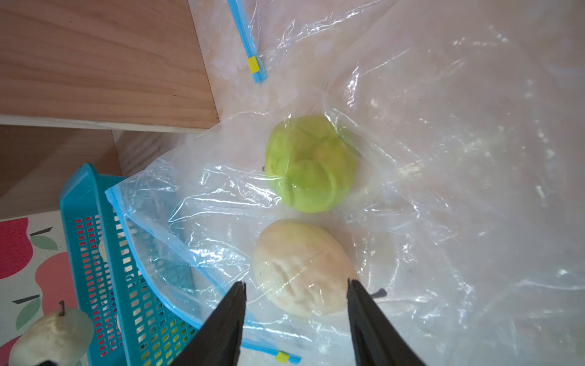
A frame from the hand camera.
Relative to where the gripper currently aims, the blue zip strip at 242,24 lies 5.2cm to the left and 12.3cm up.
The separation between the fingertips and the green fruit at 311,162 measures 7.1cm.
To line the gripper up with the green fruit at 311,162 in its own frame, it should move 1.1cm to the right and 3.8cm up.
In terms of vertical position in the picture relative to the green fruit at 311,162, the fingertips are further down.
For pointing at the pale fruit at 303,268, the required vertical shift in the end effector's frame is down.
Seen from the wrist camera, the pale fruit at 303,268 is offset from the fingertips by 0.6cm to the right.
